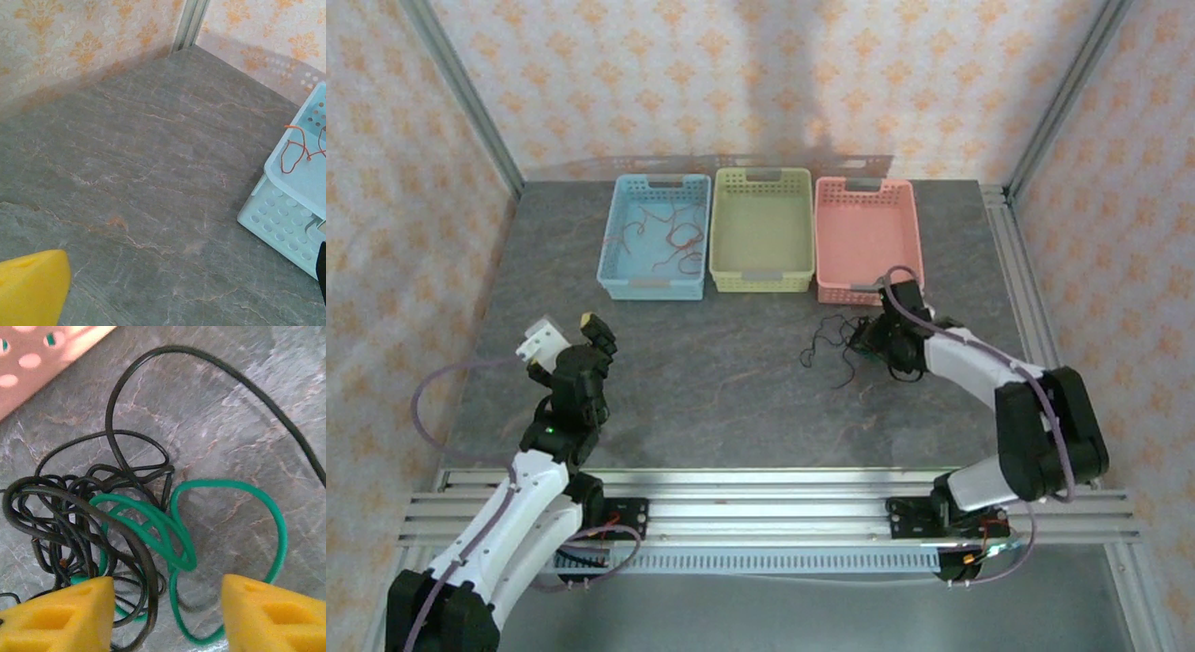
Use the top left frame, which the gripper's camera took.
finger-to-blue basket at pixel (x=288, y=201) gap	18 cm
